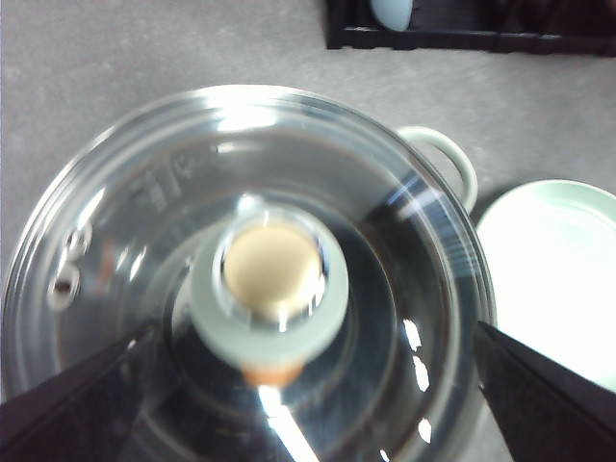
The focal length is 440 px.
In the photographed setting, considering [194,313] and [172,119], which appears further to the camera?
[172,119]

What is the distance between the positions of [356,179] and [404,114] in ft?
0.594

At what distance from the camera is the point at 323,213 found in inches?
13.25

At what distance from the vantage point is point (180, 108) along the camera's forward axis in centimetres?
24.6

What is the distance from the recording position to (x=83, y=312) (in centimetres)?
23.9

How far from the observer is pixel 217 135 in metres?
0.265

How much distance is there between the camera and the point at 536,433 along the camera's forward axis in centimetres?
9.0

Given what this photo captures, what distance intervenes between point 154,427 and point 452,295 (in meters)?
0.201

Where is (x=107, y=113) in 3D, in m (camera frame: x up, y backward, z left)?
(0.106, -0.398, 0.193)

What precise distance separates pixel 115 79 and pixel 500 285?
15.75 inches

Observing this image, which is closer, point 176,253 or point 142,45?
point 176,253

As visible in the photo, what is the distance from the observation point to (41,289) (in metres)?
0.217

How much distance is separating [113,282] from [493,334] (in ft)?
0.738

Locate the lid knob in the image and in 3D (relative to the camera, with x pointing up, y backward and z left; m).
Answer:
(270, 274), at (-0.017, -0.171, 0.019)

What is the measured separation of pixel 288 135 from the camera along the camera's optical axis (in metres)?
0.276

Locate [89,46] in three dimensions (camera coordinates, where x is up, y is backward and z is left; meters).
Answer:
(0.175, -0.419, 0.220)

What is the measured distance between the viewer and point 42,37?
0.417 metres

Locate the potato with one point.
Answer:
[270,373]

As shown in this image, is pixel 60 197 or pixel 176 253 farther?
pixel 176 253
